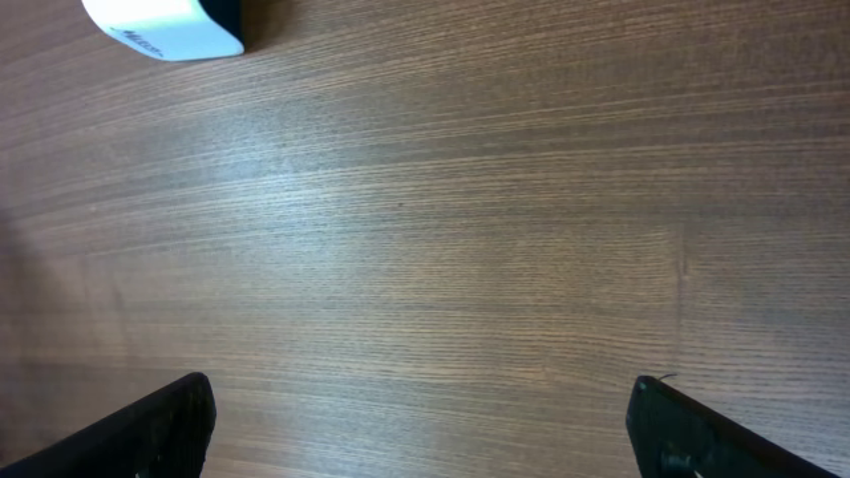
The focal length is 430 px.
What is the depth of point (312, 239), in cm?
31.7
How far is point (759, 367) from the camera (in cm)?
23.9
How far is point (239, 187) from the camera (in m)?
0.332
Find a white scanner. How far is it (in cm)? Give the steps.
Location: (178, 31)
Edge pixels: (102, 30), (239, 30)
Span in the image = 239 - 102 = 137 px
Physical span ≈ 9.1 cm
Distance from the camera = focal length × physical span / span in the image = 430 × 9.1 / 137 = 28.6 cm
